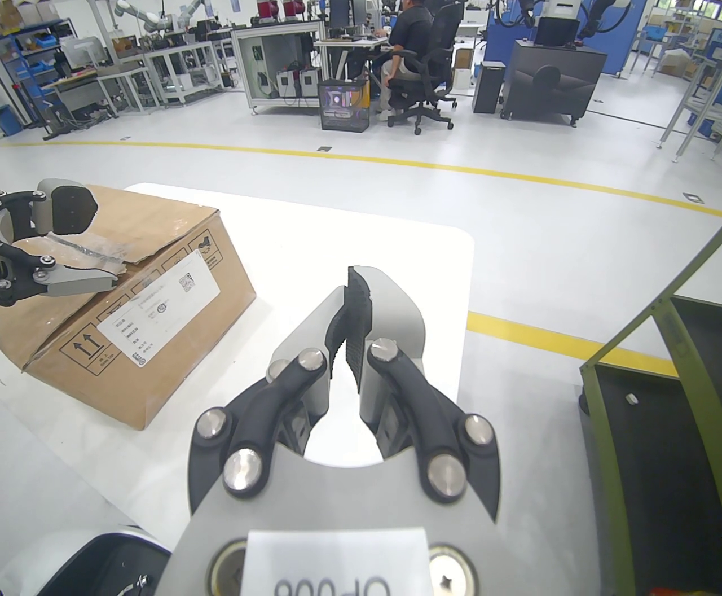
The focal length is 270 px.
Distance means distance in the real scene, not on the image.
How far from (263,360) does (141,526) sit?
20.8 centimetres

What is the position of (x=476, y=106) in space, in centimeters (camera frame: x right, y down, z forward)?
(141.4, -206.5, 295.7)

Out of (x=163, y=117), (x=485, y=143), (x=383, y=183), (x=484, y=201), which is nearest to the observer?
(x=484, y=201)

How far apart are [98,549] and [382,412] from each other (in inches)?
31.39

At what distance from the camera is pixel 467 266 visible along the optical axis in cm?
47.3

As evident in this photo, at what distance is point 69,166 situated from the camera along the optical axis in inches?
107.57

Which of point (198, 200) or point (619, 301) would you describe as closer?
point (198, 200)

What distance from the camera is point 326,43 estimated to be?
2446 millimetres

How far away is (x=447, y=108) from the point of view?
312.0cm

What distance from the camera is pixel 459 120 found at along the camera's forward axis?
110.46 inches

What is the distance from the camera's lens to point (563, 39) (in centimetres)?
224.9

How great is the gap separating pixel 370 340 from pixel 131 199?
449mm

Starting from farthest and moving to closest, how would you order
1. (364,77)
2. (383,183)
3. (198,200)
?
1. (364,77)
2. (383,183)
3. (198,200)

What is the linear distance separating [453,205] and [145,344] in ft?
5.74

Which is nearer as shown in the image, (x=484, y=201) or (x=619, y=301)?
(x=619, y=301)

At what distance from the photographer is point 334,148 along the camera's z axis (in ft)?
7.97

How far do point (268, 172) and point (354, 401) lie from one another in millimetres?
2258

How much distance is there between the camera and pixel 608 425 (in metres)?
0.67

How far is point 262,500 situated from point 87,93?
20.909 ft

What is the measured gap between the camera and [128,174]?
2407 mm

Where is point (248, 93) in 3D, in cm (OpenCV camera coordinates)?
(-124.9, -234.8, 316.6)

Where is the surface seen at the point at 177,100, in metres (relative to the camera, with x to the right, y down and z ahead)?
(-2.760, -2.984, 4.090)

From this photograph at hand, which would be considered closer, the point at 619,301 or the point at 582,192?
the point at 619,301
